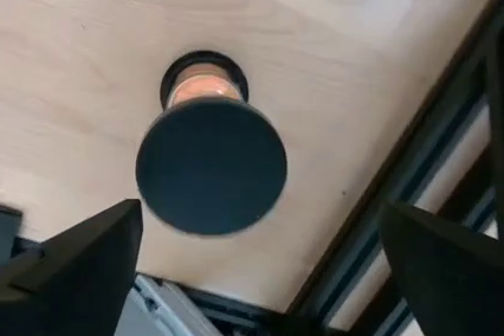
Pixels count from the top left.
How far must I push the gripper forward so the fingertips line up with the black frame rail at column 411, row 159? Use a full sentence. Answer: In the gripper's forward direction, the gap from the tips to the black frame rail at column 411, row 159 measures 98 millimetres.
Relative to my fingertips, how far to the side is the black frame rail at column 411, row 159? Use a full sentence. Answer: The TCP must translate sideways to align with the black frame rail at column 411, row 159, by 91 millimetres right.
